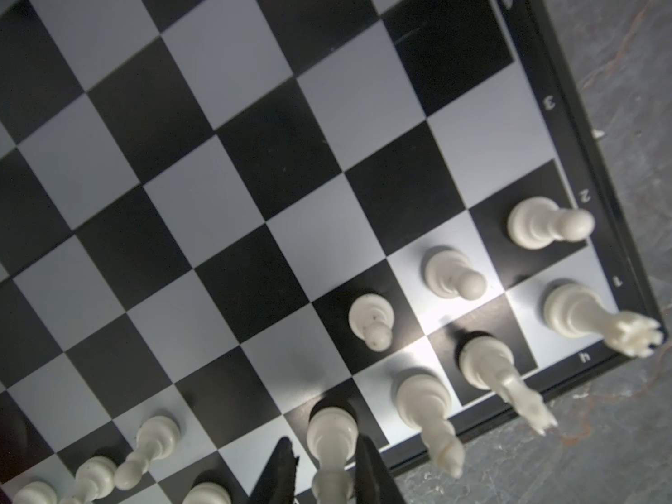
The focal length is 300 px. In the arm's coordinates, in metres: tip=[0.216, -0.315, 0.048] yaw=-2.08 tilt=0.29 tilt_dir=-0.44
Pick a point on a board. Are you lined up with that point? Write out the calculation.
Board: pixel (180, 174)
Where the gripper would land: (325, 409)
Error right in the image ≈ -0.050 m
Error up in the image ≈ 0.082 m
Image right, in the arm's axes = (cos(yaw), sin(yaw)) = (cos(-2.08), sin(-2.08)) = (-0.487, -0.873)
Image up, in the arm's axes = (-sin(yaw), cos(yaw)) = (0.873, -0.487)
Move = error right × image right + error up × image up = -0.050 × (-0.487, -0.873) + 0.082 × (0.873, -0.487) = (0.096, 0.004) m
Goal = tip + move = (0.216, -0.315) + (0.096, 0.004) = (0.312, -0.311) m
Distance to move = √(0.096² + 0.004²) = 0.096 m
Lined up (within 0.02 m)? 0.096 ≥ 0.02, so no
